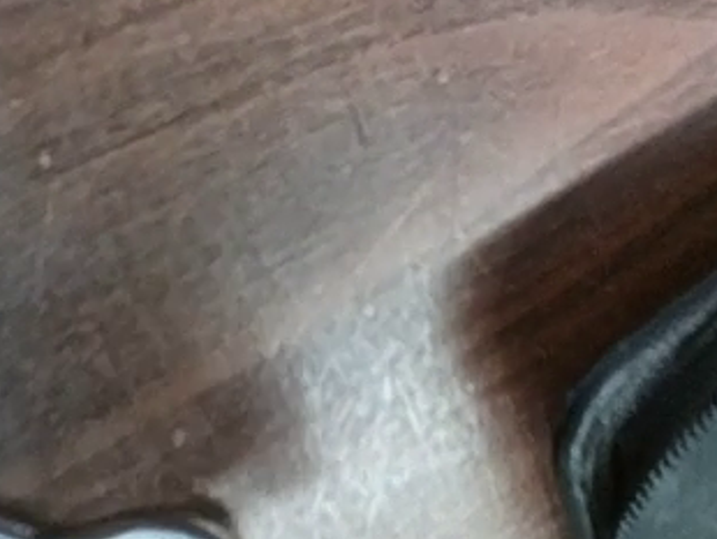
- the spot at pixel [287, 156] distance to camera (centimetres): 10.8
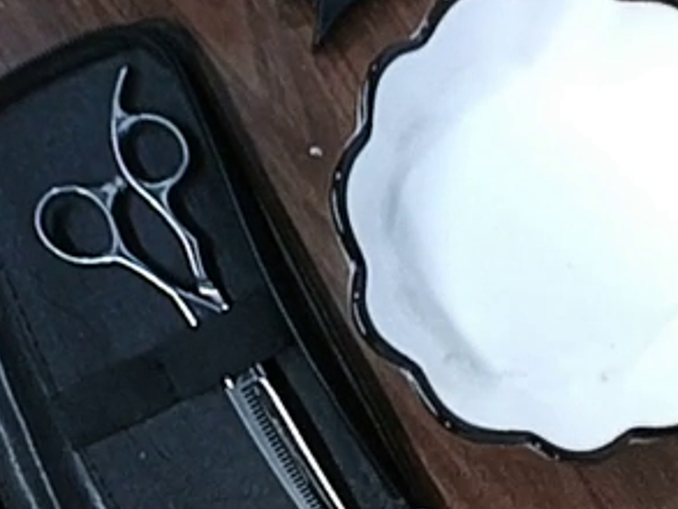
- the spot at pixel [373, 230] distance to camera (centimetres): 22.6
